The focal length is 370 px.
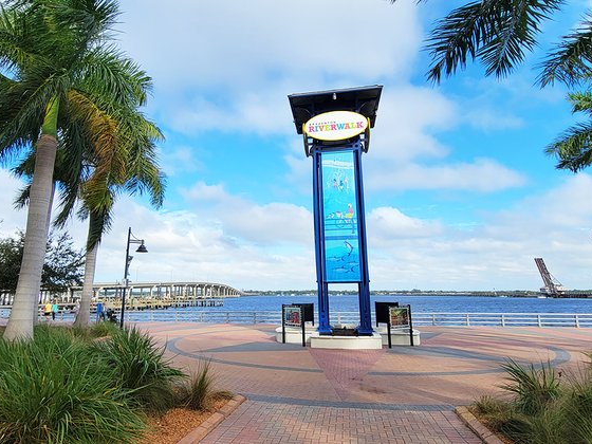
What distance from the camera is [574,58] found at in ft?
24.8

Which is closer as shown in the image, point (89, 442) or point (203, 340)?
point (89, 442)

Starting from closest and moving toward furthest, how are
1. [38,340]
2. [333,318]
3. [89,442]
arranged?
[89,442] < [38,340] < [333,318]

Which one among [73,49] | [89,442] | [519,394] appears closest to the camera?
[89,442]

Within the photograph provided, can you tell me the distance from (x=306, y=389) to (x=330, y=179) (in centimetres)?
946

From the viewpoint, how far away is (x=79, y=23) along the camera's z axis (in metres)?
7.27

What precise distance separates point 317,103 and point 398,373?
37.6ft

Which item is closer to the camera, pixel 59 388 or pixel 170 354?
pixel 59 388

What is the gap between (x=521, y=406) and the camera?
4.99 m

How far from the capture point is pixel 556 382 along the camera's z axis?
214 inches

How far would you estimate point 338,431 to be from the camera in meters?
5.02

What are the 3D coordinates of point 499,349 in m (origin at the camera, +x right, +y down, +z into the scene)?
(6.94, 4.34, 12.54)

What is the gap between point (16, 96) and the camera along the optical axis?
26.7 ft

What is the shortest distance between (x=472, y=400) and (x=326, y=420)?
2828 millimetres

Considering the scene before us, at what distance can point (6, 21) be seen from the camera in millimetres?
8726

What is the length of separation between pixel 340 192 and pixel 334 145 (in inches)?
87.6

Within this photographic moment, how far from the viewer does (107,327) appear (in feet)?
50.2

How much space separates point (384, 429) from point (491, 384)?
12.5 feet

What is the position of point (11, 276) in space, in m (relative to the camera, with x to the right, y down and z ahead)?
(-14.57, 2.79, 19.52)

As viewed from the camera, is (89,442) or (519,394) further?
(519,394)

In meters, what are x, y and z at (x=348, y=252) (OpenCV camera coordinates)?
(2.06, 1.18, 14.58)

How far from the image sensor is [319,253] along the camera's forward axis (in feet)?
48.5

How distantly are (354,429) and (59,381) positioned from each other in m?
3.66
